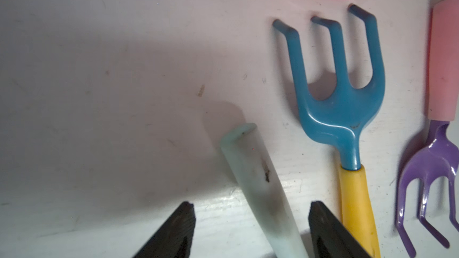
Report the distance the blue fork lies ahead of the fingertips along the gripper's heading. -> 42mm
Need to know: does aligning with the blue fork require a leftward move of the jaws? Reply YES or NO. -> NO
In the robot's wrist image, does the tool tip move up or down to aim at the blue fork? -> Up
